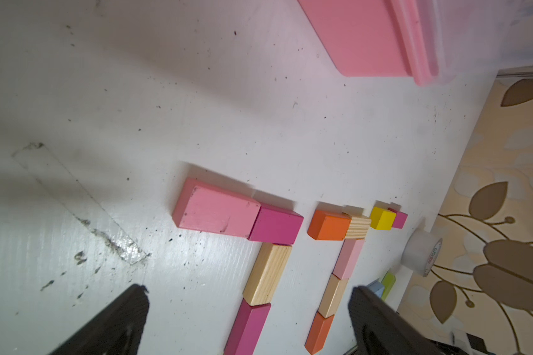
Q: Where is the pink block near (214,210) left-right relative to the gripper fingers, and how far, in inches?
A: 1.0 to the left
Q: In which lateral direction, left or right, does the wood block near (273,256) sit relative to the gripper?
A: right
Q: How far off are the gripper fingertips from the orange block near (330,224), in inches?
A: 6.7
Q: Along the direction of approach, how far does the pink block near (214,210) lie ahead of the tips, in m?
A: 0.057
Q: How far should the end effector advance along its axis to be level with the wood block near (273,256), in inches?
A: 3.2
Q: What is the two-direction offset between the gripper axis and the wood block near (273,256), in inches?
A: 0.8 to the right, 2.5 down
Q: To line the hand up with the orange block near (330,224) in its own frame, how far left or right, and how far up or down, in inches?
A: 3.6 to the right, 2.6 down
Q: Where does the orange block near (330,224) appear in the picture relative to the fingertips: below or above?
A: above
